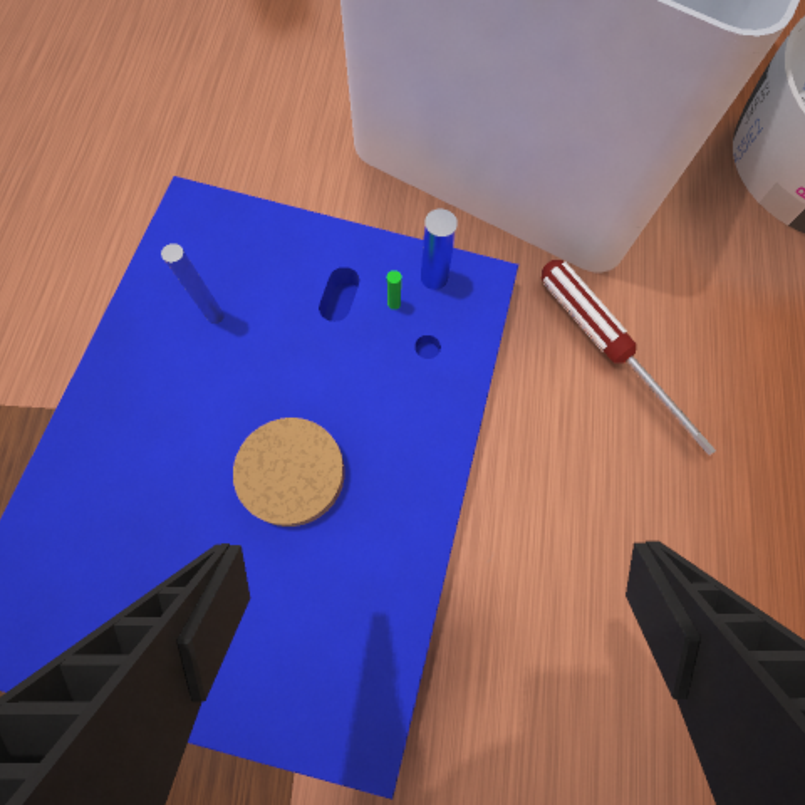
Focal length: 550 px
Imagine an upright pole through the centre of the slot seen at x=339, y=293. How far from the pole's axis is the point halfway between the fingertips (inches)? 4.8
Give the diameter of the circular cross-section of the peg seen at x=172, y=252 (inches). 0.3
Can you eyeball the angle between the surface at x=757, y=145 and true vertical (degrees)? 7
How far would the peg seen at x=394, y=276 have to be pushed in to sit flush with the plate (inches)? 0.9
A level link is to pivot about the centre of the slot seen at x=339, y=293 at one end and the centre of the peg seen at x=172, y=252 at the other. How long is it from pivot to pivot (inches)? 2.1
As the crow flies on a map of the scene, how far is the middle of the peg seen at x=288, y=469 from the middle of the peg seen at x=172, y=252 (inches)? 3.0
